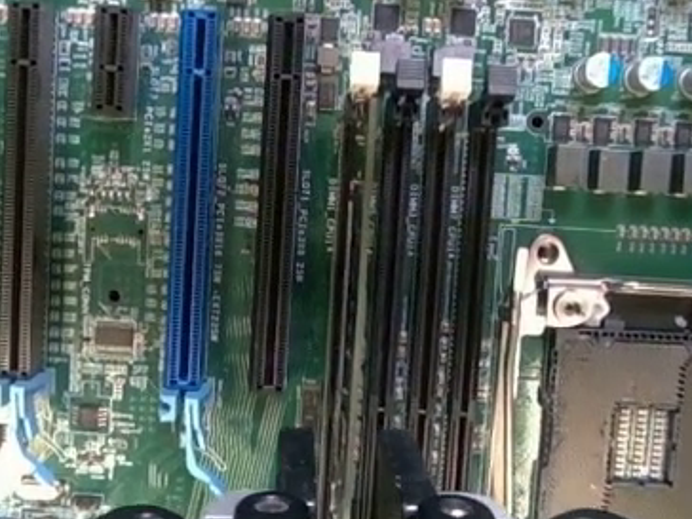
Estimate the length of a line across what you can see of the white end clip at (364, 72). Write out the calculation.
True size: about 1.1 cm
Opposite edges: (364, 50), (364, 97)
Size in the image = 97 - 50 = 47 px
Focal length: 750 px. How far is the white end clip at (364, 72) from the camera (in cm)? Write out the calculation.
Depth = focal length * true size / size in the image = 750 * 1.1 / 47 = 17.6 cm
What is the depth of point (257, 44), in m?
0.183
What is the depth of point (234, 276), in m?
0.186
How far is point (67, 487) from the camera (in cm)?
18.9
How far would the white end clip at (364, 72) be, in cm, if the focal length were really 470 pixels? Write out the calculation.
Depth = focal length * true size / size in the image = 470 * 1.1 / 47 = 11.0 cm
